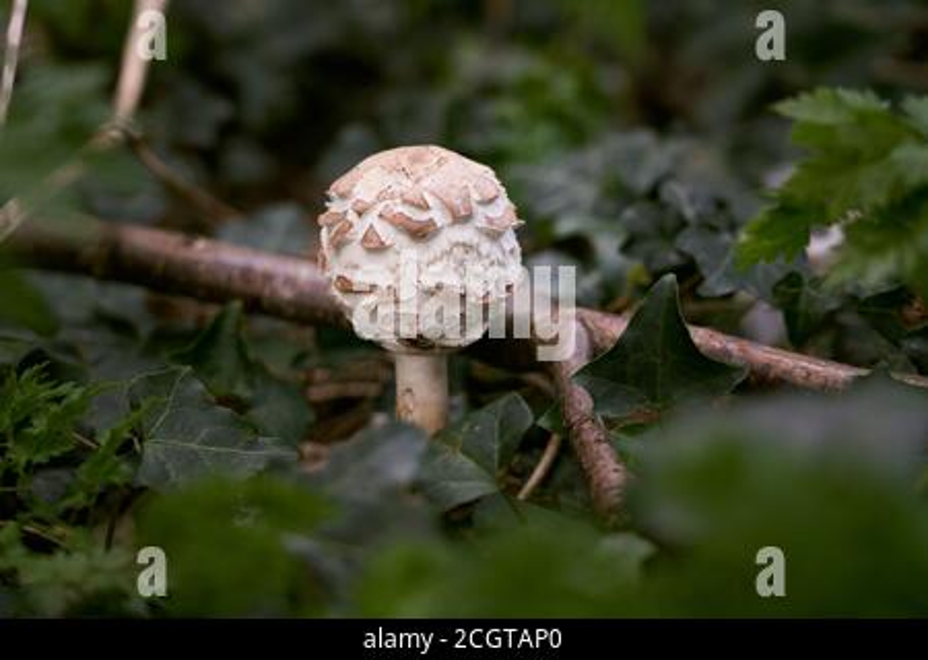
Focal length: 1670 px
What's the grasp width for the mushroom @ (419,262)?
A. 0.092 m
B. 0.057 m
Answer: B. 0.057 m
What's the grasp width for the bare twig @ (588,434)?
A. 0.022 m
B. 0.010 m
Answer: B. 0.010 m
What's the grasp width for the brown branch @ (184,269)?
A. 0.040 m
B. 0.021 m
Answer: B. 0.021 m
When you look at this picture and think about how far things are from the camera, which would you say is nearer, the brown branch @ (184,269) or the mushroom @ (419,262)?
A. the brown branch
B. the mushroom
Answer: B. the mushroom
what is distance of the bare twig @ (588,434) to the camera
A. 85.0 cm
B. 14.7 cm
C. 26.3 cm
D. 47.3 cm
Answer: D. 47.3 cm
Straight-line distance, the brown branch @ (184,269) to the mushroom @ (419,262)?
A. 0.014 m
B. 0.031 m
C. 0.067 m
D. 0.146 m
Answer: D. 0.146 m
